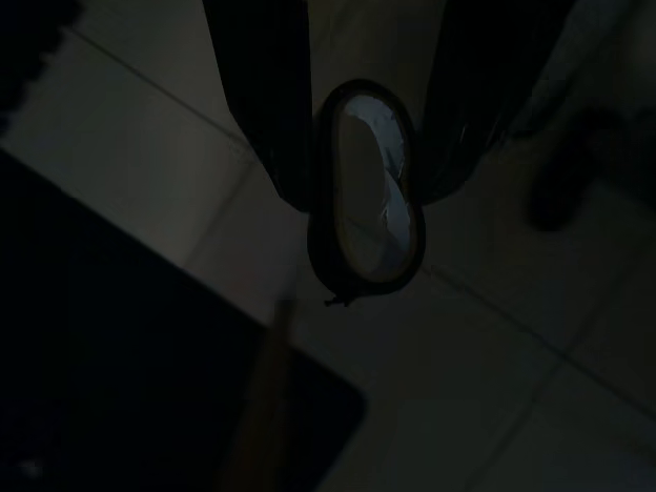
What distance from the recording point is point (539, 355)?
0.670m

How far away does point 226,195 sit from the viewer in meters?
0.704

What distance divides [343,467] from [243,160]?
0.555m

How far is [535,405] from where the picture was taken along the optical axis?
676 mm

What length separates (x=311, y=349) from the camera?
2.312 feet

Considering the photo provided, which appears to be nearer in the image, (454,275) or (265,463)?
(265,463)

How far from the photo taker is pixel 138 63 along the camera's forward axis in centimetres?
70.5

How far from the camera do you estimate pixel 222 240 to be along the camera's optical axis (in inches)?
27.99

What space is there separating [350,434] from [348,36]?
0.658 metres

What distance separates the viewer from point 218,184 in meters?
0.704

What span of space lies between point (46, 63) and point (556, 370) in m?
1.001

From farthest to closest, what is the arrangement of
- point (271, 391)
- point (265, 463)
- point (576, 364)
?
point (576, 364) > point (271, 391) > point (265, 463)

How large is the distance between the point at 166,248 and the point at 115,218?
0.108 metres

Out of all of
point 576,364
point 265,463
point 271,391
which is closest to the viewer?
point 265,463

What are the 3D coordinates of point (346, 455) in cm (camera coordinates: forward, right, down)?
(71.6, 3.2, 36.6)

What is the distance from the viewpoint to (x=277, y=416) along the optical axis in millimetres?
417

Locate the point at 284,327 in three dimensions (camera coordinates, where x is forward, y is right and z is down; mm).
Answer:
(602, -63, 118)

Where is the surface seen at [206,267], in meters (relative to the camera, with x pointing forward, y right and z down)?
(0.717, -0.208, 0.038)

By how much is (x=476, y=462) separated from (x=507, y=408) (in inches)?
4.25

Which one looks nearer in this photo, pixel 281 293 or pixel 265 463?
pixel 265 463

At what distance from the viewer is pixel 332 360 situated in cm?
70.3

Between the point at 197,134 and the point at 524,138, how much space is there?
52.6 centimetres

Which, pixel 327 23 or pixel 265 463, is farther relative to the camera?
pixel 327 23
